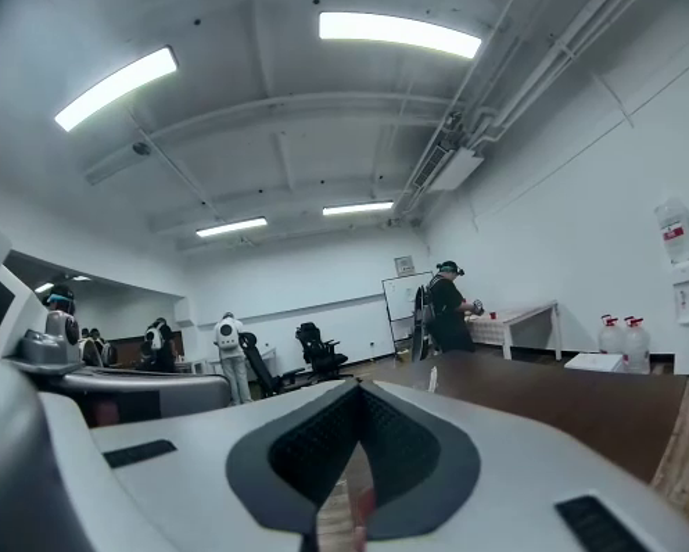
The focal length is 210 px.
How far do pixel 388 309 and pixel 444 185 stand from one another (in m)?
2.91

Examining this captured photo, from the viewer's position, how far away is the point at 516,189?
7.616ft

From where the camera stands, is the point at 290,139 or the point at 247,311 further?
the point at 247,311

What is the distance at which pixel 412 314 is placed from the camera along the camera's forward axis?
4.77 metres

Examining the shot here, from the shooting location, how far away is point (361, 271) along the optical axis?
16.765ft

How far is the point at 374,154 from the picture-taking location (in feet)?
10.80

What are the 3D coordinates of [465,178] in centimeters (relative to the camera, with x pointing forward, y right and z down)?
(311.5, 206.1, -171.0)

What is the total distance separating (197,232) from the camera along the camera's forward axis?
3.36 meters

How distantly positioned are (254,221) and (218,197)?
991 millimetres

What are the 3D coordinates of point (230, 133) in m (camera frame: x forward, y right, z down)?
(2.180, -1.434, -1.766)

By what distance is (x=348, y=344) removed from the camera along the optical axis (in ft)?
15.77

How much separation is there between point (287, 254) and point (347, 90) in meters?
3.67

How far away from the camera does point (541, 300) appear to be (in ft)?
7.15

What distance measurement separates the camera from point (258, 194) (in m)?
3.80

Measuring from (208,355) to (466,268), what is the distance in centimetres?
610.3

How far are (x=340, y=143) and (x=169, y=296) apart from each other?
15.789ft

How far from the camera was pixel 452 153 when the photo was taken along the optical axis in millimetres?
2596

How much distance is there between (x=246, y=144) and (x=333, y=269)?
3204 millimetres

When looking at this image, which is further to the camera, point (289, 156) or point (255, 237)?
point (255, 237)

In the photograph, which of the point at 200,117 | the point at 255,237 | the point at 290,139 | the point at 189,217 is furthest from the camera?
the point at 255,237

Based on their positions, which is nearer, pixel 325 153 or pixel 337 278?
pixel 325 153

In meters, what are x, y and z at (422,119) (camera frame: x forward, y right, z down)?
(2.406, 1.040, -2.170)

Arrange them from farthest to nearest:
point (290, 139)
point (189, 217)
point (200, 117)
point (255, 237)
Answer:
1. point (255, 237)
2. point (189, 217)
3. point (290, 139)
4. point (200, 117)
